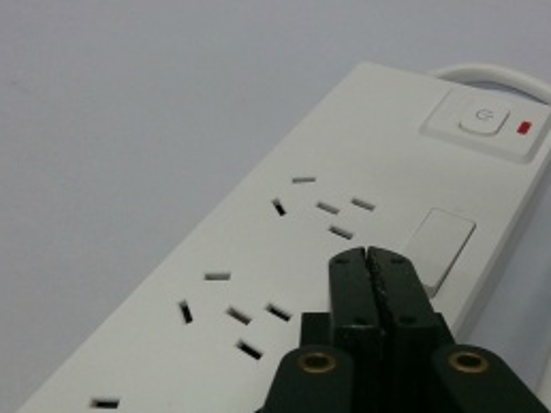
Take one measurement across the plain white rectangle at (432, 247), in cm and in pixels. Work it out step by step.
Physical span ≈ 1.3 cm
Edge pixels: (413, 235), (453, 260)
Span in the image = √((453 - 413)² + (260 - 235)²) = 47 px
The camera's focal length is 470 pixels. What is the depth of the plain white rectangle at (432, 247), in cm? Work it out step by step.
Distance = focal length · physical span / span in the image = 470 · 1.3 / 47 = 13.0 cm
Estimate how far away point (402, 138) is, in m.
0.160
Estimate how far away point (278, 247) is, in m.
0.138
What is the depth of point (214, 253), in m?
0.140
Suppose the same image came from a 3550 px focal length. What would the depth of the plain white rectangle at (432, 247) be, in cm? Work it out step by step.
Distance = focal length · physical span / span in the image = 3550 · 1.3 / 47 = 98.2 cm
